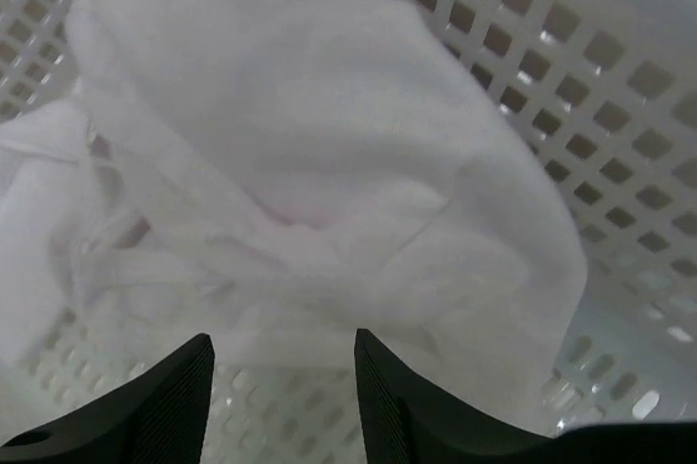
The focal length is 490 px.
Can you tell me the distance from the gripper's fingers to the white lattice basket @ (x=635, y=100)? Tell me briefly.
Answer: The distance separating the white lattice basket @ (x=635, y=100) from the fingertips is 4.1 in.
